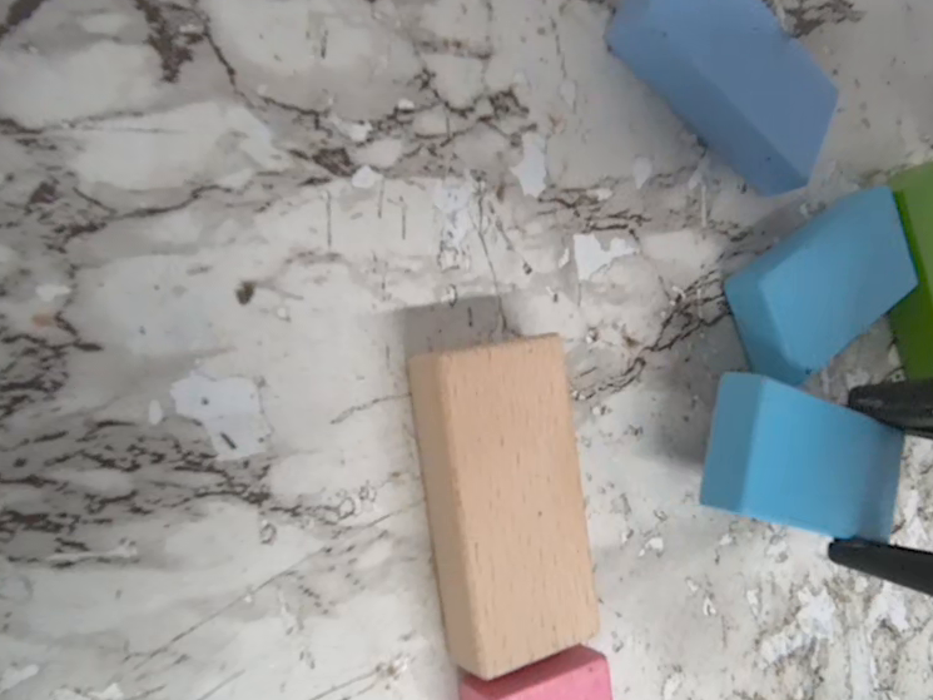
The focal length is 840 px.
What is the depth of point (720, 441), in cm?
19.1
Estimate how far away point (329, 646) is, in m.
0.162
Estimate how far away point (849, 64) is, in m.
0.245
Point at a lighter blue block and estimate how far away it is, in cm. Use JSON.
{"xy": [823, 288], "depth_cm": 21.5}
